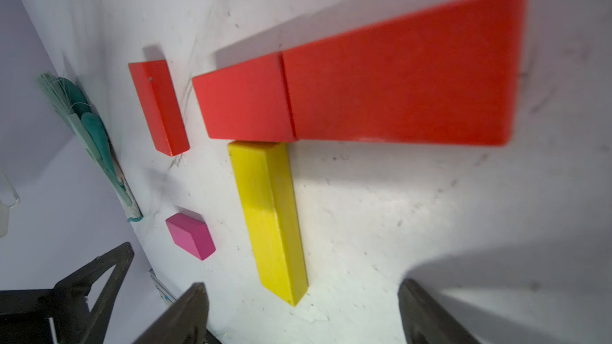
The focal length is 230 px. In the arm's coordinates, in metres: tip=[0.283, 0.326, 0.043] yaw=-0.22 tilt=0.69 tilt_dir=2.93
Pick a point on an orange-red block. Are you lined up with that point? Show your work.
Orange-red block: at (150, 76)
Going straight down, the gripper lands at: (339, 251)
Offset right in the image ≈ -0.133 m
Offset up in the image ≈ 0.065 m
Image right, in the arm's axes = (cos(yaw), sin(yaw)) = (cos(-0.22), sin(-0.22)) = (0.976, -0.218)
Image up, in the arm's axes = (-sin(yaw), cos(yaw)) = (0.218, 0.976)
Move = offset right × image right + offset up × image up = -0.133 × (0.976, -0.218) + 0.065 × (0.218, 0.976) = (-0.116, 0.092) m
Target = tip + move = (0.283, 0.326) + (-0.116, 0.092) = (0.167, 0.418) m
Distance to move = √((-0.116)² + 0.092²) = 0.148 m
Lined up (within 0.02 m)? 0.148 ≥ 0.02, so no
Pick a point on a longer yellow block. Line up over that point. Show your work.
Longer yellow block: at (260, 160)
Going straight down, the gripper lands at: (339, 251)
Offset right in the image ≈ -0.035 m
Offset up in the image ≈ 0.040 m
Image right, in the arm's axes = (cos(yaw), sin(yaw)) = (cos(-0.22), sin(-0.22)) = (0.976, -0.218)
Image up, in the arm's axes = (-sin(yaw), cos(yaw)) = (0.218, 0.976)
Move = offset right × image right + offset up × image up = -0.035 × (0.976, -0.218) + 0.040 × (0.218, 0.976) = (-0.025, 0.047) m
Target = tip + move = (0.283, 0.326) + (-0.025, 0.047) = (0.258, 0.373) m
Distance to move = √((-0.025)² + 0.047²) = 0.053 m
Lined up already (within 0.02 m)? 0.053 ≥ 0.02, so no
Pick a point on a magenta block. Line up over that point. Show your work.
Magenta block: at (190, 233)
Going straight down, the gripper lands at: (339, 251)
Offset right in the image ≈ -0.133 m
Offset up in the image ≈ -0.057 m, ignoring height (the point only appears above the landing spot because of the viewpoint)
Image right, in the arm's axes = (cos(yaw), sin(yaw)) = (cos(-0.22), sin(-0.22)) = (0.976, -0.218)
Image up, in the arm's axes = (-sin(yaw), cos(yaw)) = (0.218, 0.976)
Move = offset right × image right + offset up × image up = -0.133 × (0.976, -0.218) + (-0.057) × (0.218, 0.976) = (-0.142, -0.027) m
Target = tip + move = (0.283, 0.326) + (-0.142, -0.027) = (0.141, 0.299) m
Distance to move = √((-0.142)² + (-0.027)²) = 0.145 m
Lined up already (within 0.02 m)? 0.145 ≥ 0.02, so no
